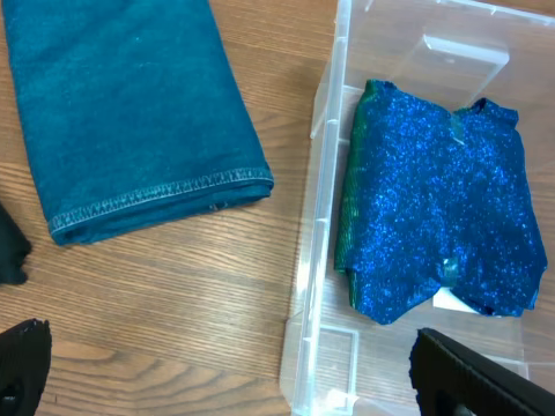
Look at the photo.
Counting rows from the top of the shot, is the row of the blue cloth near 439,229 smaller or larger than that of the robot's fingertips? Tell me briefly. The row number is smaller for the blue cloth near 439,229.
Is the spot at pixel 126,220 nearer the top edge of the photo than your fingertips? Yes.
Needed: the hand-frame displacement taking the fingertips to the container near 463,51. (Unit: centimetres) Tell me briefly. About 23.1 centimeters right, 5.0 centimeters up and 32.9 centimeters forward.
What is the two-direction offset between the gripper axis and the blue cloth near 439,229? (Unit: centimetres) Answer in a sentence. Aligning the claw with the blue cloth near 439,229 in the gripper frame takes 20.8 centimeters right and 10.8 centimeters down.
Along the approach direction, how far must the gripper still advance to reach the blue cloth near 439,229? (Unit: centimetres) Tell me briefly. Close to 25.1 centimeters.
